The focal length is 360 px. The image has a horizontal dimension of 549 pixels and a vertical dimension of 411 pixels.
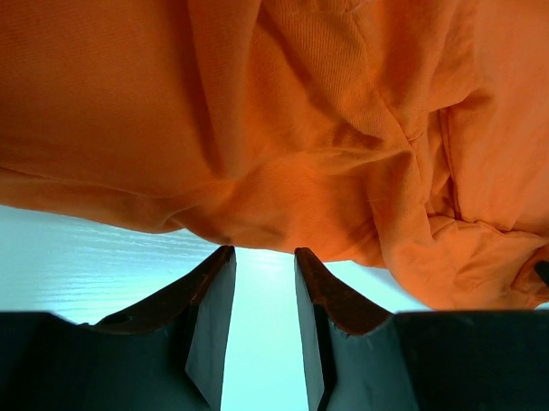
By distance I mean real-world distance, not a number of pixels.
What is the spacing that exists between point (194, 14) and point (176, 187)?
55 millimetres

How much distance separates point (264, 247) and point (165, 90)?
8.9 cm

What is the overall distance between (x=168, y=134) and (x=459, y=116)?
132 millimetres

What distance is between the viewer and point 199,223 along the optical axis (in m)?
0.136

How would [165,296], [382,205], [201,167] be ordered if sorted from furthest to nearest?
[382,205] > [201,167] > [165,296]

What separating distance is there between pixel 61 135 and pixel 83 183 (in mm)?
19

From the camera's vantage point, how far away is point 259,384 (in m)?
0.272

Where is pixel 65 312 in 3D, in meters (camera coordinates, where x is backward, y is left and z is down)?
(-0.149, 0.089, 0.046)

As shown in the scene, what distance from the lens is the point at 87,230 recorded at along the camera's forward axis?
0.131 m

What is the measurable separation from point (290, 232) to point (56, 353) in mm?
128

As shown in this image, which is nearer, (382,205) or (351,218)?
(382,205)

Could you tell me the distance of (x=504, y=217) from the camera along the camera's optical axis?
26.2 cm

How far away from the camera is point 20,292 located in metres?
0.134

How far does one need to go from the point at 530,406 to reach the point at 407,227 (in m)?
0.127

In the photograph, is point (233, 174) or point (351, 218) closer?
point (233, 174)

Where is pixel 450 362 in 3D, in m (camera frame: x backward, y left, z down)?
(-0.030, -0.015, 0.014)

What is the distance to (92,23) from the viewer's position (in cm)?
7.4

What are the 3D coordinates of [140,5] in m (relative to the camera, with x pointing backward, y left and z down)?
(-0.076, 0.028, -0.042)

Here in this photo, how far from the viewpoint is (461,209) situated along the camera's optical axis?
22.0 cm

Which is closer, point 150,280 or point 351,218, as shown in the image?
point 150,280

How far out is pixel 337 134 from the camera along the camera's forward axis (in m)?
0.125

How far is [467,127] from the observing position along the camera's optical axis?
16.6 centimetres

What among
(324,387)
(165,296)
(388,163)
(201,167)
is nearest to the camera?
(324,387)
